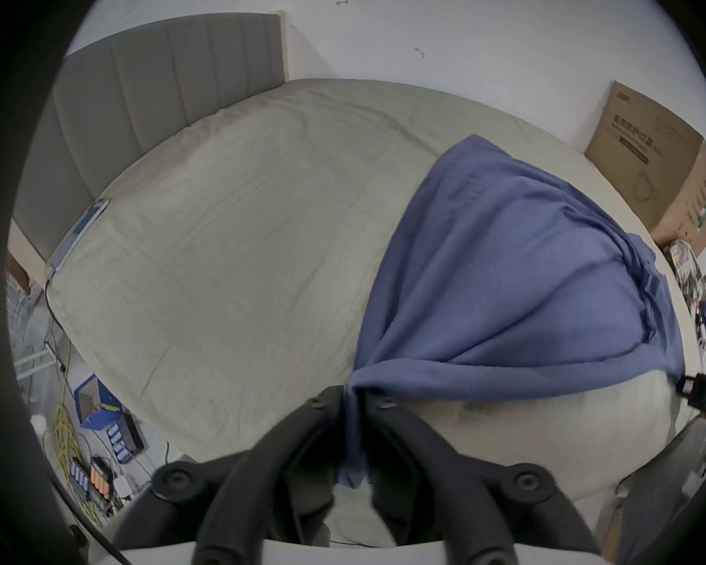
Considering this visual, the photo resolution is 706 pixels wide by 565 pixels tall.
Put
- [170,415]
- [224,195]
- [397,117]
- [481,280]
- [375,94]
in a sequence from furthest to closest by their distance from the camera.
[375,94], [397,117], [224,195], [481,280], [170,415]

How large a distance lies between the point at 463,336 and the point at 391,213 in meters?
0.12

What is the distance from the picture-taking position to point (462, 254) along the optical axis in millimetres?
167

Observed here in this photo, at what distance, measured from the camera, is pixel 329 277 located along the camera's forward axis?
15.4cm

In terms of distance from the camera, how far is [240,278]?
15.1 cm

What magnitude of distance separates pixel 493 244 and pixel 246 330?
201 millimetres

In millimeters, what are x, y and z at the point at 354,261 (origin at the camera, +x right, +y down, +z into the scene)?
(1, -15, 163)

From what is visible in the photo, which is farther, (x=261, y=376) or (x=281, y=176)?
(x=281, y=176)

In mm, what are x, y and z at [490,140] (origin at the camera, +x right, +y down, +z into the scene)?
(274, -285, 356)

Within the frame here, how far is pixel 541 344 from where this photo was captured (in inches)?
5.00

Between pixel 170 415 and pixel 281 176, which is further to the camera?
pixel 281 176

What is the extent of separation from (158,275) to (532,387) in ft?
0.96

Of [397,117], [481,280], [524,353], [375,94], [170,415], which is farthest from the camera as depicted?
[375,94]

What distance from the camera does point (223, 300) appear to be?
14.1cm

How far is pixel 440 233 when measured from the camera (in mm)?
182

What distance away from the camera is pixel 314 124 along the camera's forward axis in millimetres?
328

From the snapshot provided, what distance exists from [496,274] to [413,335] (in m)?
0.09

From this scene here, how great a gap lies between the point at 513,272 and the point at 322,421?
17.2 centimetres

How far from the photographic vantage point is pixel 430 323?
0.462ft

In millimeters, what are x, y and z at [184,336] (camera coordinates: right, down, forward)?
(-110, 35, 124)

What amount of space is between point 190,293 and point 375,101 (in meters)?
0.57

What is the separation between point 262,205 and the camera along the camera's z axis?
0.20m

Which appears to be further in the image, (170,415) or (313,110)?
(313,110)
